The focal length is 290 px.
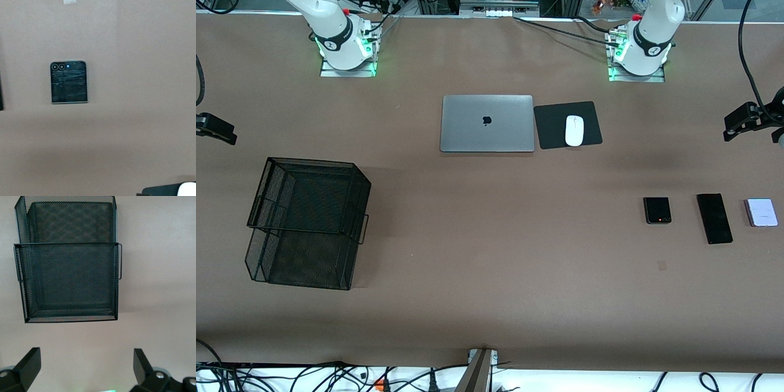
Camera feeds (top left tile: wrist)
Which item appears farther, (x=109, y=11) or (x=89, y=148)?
(x=89, y=148)

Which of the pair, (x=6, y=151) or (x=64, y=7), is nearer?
(x=64, y=7)

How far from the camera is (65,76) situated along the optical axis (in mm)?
560

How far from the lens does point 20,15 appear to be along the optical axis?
540 mm

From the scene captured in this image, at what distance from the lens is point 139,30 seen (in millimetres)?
561

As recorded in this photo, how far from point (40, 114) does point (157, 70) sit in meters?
0.248

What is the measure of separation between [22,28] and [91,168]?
0.316 meters

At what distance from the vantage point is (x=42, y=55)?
0.555 meters

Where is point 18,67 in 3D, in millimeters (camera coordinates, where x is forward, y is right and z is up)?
(556, -159, 60)

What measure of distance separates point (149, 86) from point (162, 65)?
4.7cm

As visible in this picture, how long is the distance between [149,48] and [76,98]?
171 mm

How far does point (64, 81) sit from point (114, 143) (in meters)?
0.163

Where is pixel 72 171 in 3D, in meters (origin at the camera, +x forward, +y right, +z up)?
(0.596, -0.055, -0.152)

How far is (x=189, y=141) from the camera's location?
23.77 inches

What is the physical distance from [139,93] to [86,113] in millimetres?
113

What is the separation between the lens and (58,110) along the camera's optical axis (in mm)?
575

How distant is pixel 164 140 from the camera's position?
23.61 inches

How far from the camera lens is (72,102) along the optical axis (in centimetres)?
57.1

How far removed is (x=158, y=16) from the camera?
55.9cm

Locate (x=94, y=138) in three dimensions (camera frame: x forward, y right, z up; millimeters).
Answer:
(589, -7, -83)

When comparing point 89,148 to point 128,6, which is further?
point 89,148
